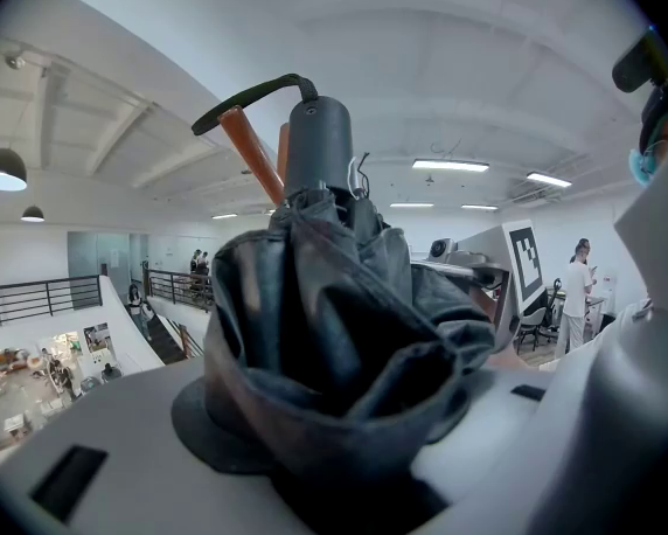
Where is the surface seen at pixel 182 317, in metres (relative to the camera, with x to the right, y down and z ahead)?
(-4.207, 1.461, 3.918)

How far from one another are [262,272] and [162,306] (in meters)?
6.651

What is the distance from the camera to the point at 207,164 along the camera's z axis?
120.94 inches

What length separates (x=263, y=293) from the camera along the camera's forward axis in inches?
3.05

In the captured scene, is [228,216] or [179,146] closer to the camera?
[179,146]

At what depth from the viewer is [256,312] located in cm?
7.7

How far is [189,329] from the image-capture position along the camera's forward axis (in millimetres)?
4068

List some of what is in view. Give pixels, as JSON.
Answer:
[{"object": "thin black strap", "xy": [248, 95]}]

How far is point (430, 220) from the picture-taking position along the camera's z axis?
4955 millimetres

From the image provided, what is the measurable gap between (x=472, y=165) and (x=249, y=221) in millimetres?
6160

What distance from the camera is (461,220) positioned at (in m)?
4.675

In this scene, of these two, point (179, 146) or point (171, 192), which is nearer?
point (179, 146)

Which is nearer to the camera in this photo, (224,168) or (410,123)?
(410,123)

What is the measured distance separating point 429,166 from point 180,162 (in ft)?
16.859

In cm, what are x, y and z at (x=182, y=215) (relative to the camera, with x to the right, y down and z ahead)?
(-558.1, -188.0, 508.2)

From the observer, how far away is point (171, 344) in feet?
11.751

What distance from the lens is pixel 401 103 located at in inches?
70.43

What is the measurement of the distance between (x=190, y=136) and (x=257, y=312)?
4142 mm
